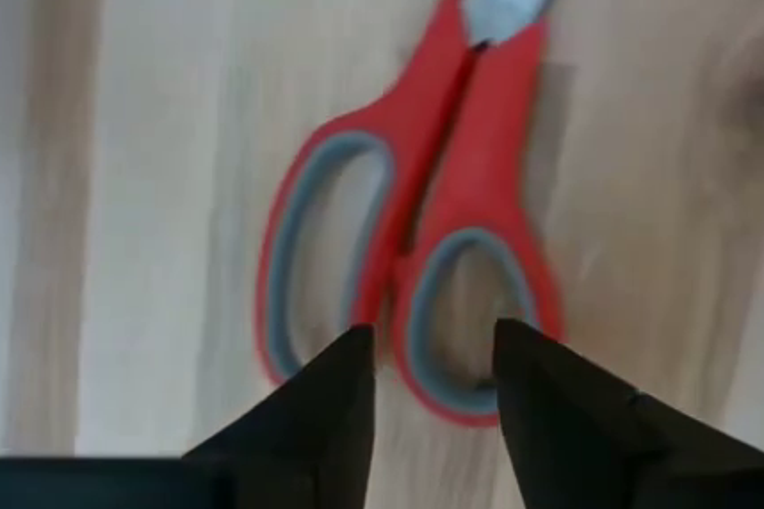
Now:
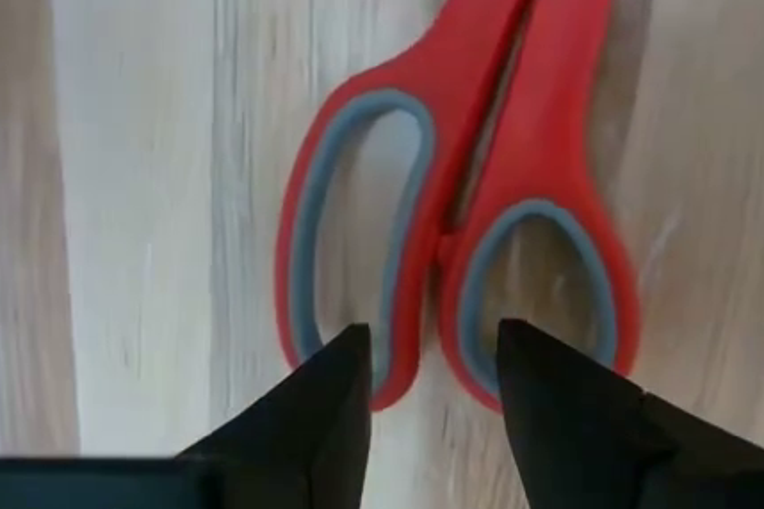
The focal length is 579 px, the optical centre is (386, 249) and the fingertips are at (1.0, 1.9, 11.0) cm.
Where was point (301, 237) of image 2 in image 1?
[280, 256]
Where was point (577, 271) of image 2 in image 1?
[511, 294]
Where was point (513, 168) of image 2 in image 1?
[457, 198]
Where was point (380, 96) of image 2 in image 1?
[352, 136]
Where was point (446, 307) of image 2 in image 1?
[398, 320]
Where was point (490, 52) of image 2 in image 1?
[438, 105]
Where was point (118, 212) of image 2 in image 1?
[133, 228]
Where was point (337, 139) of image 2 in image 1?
[316, 171]
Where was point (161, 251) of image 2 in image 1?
[164, 264]
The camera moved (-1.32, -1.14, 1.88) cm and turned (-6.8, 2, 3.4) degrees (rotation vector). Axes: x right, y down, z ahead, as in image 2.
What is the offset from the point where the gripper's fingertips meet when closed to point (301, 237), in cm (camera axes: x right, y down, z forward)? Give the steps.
Same point in image 1: (280, 256)
Lens distortion: small
Corrected for the turn = (280, 256) rotated by (6.8, -2, -3.4) degrees = (257, 194)
Shift in x = 257 - 301 = -44 px
Pixels from centre = 257 - 386 = -129 px
Depth = (focal length · move right - pixels from centre · move ahead) / shift = (579 · (-1.32) - (-129) · 1.88) / (-44) = (-764.28 - (-242.52)) / (-44) = -521.76 / (-44) = 11.9 cm
Right of the camera = (x - centre x) · depth / focal length = (301 - 386) · 11.9 / 579 = -1.7 cm
Down from the camera = (y - centre y) · depth / focal length = (237 - 249) · 11.9 / 579 = -0.2 cm
From the fingertips = (right, down, depth) - fingertips = (-1.7, -0.2, 11.9) - (1.0, 1.9, 11.0) = (-2.7, -2.1, 0.9) cm
Between the fingers? no
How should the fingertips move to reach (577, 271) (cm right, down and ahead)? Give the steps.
Same point in image 1: (511, 294)
Lens distortion: small
Corrected for the turn = (511, 294) rotated by (6.8, -2, -3.4) degrees = (490, 218)
Shift in x = 490 - 577 = -87 px
Pixels from centre = 490 - 386 = 104 px
Depth = (focal length · move right - pixels from centre · move ahead) / shift = (579 · (-1.32) - 104 · 1.88) / (-87) = (-764.28 - 195.52) / (-87) = -959.8 / (-87) = 11.0 cm
Right of the camera = (x - centre x) · depth / focal length = (577 - 386) · 11.0 / 579 = 3.6 cm
Down from the camera = (y - centre y) · depth / focal length = (271 - 249) · 11.0 / 579 = 0.4 cm
From the fingertips = (right, down, depth) - fingertips = (3.6, 0.4, 11.0) - (1.0, 1.9, 11.0) = (2.6, -1.5, 0.0) cm
Between the fingers? maybe
